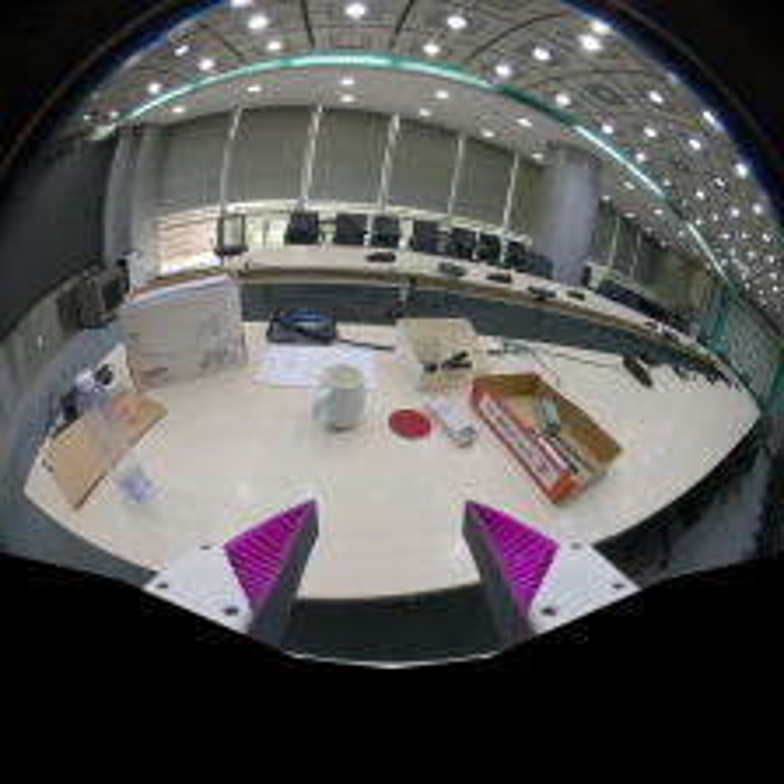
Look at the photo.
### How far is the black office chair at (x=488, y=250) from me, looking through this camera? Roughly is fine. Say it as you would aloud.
five hundred sixty centimetres

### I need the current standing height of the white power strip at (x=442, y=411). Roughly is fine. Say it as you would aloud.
three centimetres

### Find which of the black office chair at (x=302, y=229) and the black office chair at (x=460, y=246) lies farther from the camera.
the black office chair at (x=460, y=246)

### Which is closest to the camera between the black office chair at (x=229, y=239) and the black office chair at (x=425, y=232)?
the black office chair at (x=229, y=239)

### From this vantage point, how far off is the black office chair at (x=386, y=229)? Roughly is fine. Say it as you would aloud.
four hundred eighty centimetres

